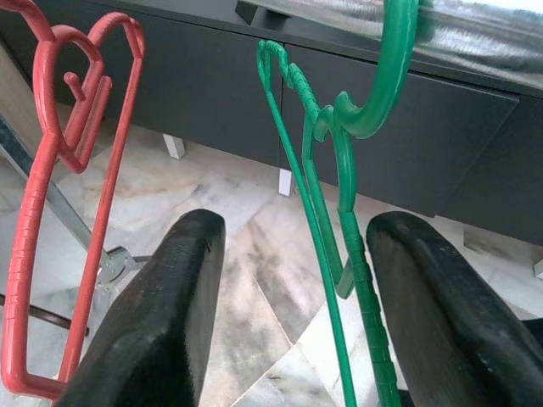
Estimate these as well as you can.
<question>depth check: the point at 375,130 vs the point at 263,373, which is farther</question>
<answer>the point at 263,373</answer>
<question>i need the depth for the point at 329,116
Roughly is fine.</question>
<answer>about 4 inches</answer>
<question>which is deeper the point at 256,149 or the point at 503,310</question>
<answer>the point at 256,149</answer>
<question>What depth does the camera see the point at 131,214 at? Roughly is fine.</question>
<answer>about 41 inches</answer>
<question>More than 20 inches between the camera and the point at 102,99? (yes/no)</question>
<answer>no</answer>
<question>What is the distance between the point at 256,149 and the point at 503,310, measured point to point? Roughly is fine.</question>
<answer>about 31 inches</answer>
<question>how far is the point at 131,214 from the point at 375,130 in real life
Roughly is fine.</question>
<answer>about 42 inches</answer>
